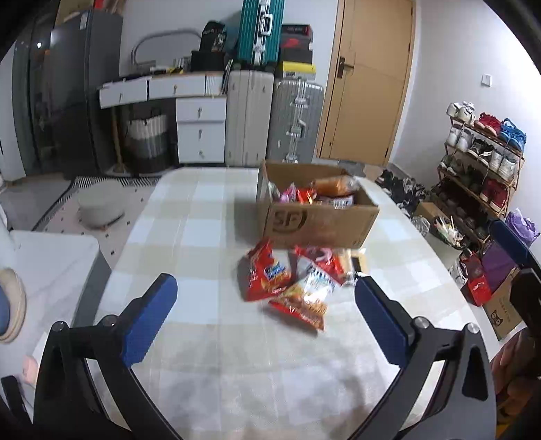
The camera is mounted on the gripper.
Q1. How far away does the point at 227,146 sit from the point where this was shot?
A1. Roughly 1.67 m

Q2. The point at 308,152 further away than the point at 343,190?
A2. Yes

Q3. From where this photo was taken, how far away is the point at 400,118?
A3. Roughly 2.32 m

